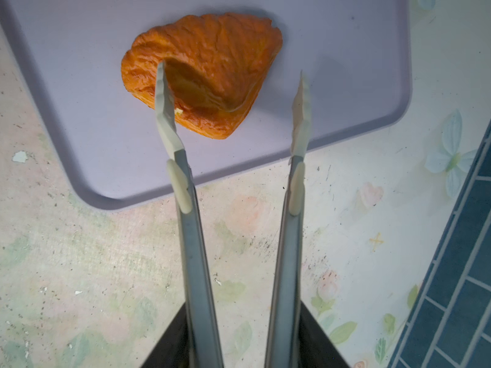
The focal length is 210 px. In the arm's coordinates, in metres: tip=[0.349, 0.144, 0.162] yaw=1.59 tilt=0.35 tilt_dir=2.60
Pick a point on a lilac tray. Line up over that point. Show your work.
Lilac tray: pixel (346, 39)
Spot straight below the gripper: (212, 216)
Gap right in the image ≈ 0.152 m
Gap up in the image ≈ 0.184 m
Image right, in the arm's axes = (cos(yaw), sin(yaw)) = (cos(1.59), sin(1.59)) = (-0.019, 1.000)
Image up, in the arm's axes = (-sin(yaw), cos(yaw)) = (-1.000, -0.019)
Move = gap right · image right + gap up · image up = 0.152 · (-0.019, 1.000) + 0.184 · (-1.000, -0.019) = (-0.187, 0.149) m
Target = tip + move = (0.349, 0.144) + (-0.187, 0.149) = (0.162, 0.293) m
Distance to move = √((-0.187)² + 0.149²) = 0.239 m
Already lined up (within 0.02 m)? 0.239 ≥ 0.02, so no
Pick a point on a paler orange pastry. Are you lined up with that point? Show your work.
Paler orange pastry: pixel (217, 51)
Spot straight below the gripper: (212, 216)
Gap right in the image ≈ 0.004 m
Gap up in the image ≈ 0.143 m
Image right, in the arm's axes = (cos(yaw), sin(yaw)) = (cos(1.59), sin(1.59)) = (-0.019, 1.000)
Image up, in the arm's axes = (-sin(yaw), cos(yaw)) = (-1.000, -0.019)
Move = gap right · image right + gap up · image up = 0.004 · (-0.019, 1.000) + 0.143 · (-1.000, -0.019) = (-0.143, 0.001) m
Target = tip + move = (0.349, 0.144) + (-0.143, 0.001) = (0.206, 0.145) m
Distance to move = √((-0.143)² + 0.001²) = 0.143 m
Lined up (within 0.02 m)? 0.143 ≥ 0.02, so no
